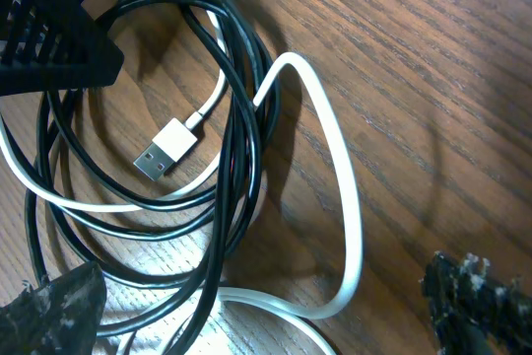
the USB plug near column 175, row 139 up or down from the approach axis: up
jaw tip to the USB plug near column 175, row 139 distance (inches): 3.0
